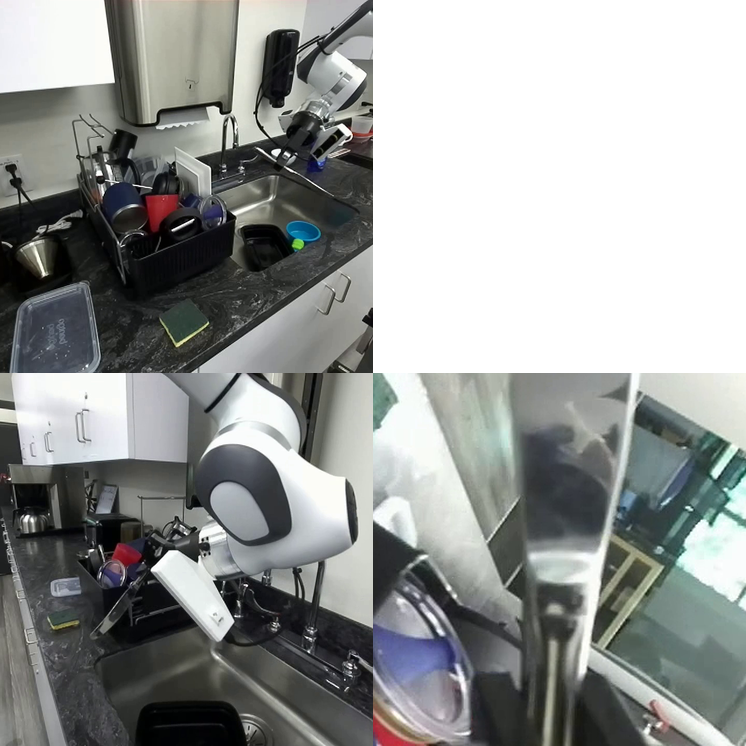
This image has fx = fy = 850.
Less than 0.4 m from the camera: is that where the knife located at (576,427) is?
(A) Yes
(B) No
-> (A)
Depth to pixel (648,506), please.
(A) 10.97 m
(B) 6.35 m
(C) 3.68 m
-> (B)
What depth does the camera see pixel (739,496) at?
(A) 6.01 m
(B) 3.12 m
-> (A)
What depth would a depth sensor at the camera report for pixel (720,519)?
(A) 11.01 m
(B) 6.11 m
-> (B)
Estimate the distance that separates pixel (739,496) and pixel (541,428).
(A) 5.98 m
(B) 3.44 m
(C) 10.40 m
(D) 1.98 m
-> (A)
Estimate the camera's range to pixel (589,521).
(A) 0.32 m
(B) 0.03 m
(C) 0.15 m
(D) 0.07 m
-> (C)
